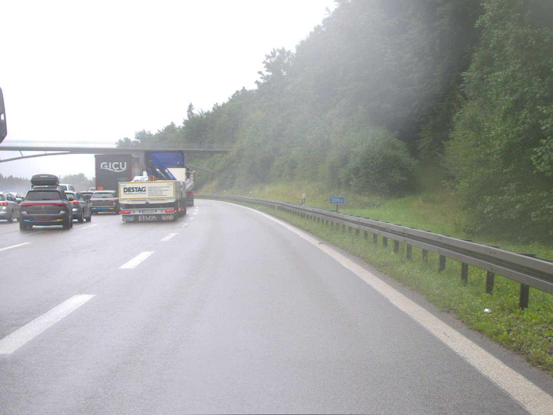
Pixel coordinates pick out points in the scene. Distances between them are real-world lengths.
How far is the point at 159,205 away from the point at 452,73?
25843mm

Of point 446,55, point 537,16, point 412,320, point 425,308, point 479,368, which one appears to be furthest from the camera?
point 446,55

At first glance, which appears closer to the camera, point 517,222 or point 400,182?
point 517,222

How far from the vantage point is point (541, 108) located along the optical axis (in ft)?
101

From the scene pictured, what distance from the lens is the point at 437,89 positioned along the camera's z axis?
258 feet

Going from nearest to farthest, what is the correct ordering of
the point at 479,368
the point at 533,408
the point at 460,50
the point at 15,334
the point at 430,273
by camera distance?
the point at 533,408
the point at 479,368
the point at 15,334
the point at 430,273
the point at 460,50

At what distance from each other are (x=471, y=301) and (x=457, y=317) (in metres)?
0.78

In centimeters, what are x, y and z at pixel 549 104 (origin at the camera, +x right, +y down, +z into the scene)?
(755, -281, 3271)

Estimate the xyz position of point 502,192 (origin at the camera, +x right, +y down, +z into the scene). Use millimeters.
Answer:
(7977, -522, 41837)

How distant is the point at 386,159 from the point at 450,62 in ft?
24.0

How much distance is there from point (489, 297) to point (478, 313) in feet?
6.08

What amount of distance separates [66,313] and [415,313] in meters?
4.26

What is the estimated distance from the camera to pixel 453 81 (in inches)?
2869

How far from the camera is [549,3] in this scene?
1285 inches

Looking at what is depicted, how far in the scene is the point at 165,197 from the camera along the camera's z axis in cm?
5375

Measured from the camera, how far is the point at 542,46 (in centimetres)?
3138

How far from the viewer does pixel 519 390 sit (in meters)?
9.07

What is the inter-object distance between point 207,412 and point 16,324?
18.6 feet

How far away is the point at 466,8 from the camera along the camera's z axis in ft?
209

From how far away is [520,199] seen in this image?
33848 mm

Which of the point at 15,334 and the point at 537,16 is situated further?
the point at 537,16

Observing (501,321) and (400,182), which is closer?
(501,321)

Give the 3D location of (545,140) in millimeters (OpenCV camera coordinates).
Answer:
(7513, -1856, 33091)
